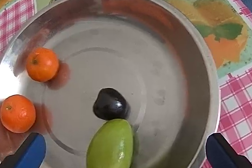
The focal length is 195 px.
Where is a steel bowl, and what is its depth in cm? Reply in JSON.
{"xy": [188, 39], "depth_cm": 16.2}
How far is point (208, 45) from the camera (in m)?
0.186
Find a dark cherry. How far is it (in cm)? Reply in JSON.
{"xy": [110, 104], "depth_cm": 16.3}
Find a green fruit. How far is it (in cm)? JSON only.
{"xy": [111, 151], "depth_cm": 13.9}
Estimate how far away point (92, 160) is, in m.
0.142
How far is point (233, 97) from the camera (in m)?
0.163
